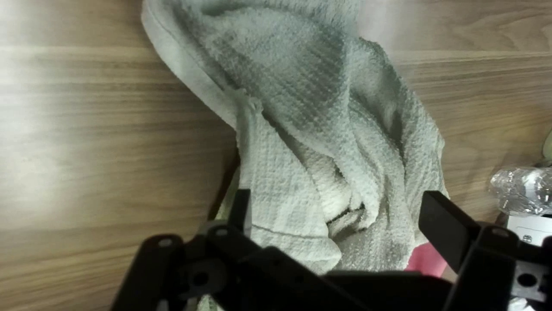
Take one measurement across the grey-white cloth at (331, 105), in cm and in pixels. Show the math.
Real size ≈ 11.3 cm
Edges: (239, 152), (396, 73)
Size in pixels = √((396 − 239)² + (152 − 73)²) = 176 px
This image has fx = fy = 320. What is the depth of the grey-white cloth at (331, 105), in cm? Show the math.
Distance = focal length × real size ÷ size in pixels = 320 × 11.3 ÷ 176 = 20.5 cm
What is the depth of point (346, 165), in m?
0.188
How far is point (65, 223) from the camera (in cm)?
20.8
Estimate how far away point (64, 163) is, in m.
0.190
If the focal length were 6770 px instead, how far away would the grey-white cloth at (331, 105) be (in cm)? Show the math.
Distance = focal length × real size ÷ size in pixels = 6770 × 11.3 ÷ 176 = 434.7 cm
